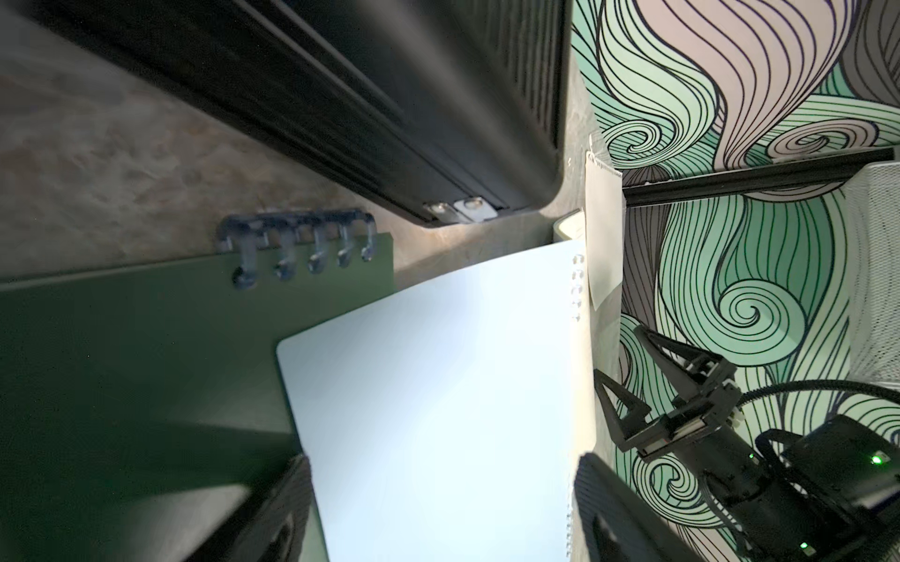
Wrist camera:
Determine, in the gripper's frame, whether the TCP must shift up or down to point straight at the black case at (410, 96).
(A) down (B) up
B
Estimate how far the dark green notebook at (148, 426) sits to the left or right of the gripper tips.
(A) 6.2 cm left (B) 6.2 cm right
A
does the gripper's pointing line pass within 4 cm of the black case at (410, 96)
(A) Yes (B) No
B
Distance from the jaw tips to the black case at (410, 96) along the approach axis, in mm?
9 mm
